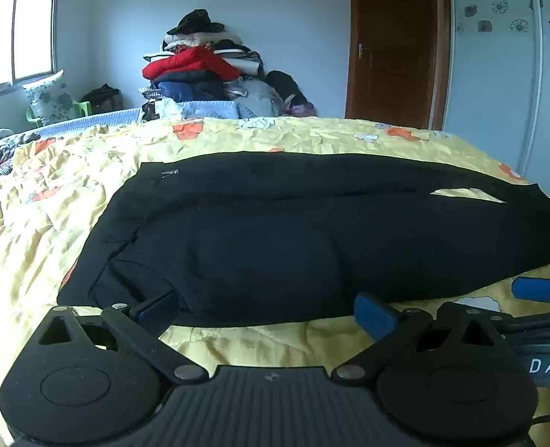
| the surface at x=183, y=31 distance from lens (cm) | 165.6 |
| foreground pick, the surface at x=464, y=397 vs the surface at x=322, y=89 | surface at x=464, y=397 |
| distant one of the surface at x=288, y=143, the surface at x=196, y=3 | surface at x=196, y=3 |
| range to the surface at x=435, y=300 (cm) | 20.1 |
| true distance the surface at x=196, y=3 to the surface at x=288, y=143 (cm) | 239.9 |
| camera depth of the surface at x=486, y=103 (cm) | 91.8 |
